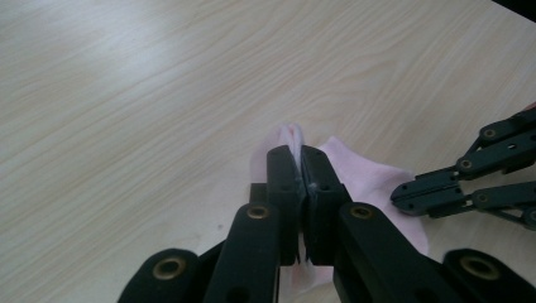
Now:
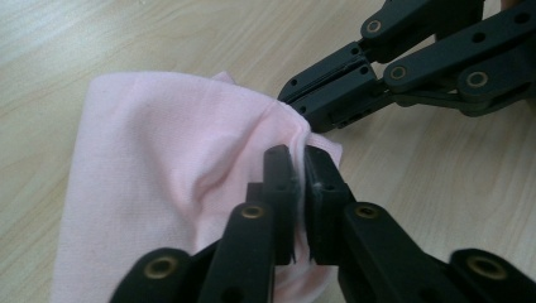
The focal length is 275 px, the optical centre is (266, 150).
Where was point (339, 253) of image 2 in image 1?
on the gripper
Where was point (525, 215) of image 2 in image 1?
out of view
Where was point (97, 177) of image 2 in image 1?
hidden
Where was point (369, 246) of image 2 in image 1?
on the gripper
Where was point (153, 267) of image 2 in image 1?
on the gripper
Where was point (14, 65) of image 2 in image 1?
[223, 130]
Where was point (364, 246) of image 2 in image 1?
on the gripper
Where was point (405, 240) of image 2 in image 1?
on the gripper
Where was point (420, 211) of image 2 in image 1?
hidden
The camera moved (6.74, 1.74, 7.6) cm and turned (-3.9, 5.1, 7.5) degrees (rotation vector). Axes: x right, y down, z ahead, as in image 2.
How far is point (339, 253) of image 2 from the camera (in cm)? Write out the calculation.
Match in image 1: it moves with the camera, so can't triangulate
Depth by eye ≈ 7.3 cm
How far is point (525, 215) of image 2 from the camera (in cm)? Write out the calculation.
Match in image 1: out of view, so can't triangulate
Depth by eye ≈ 12.6 cm
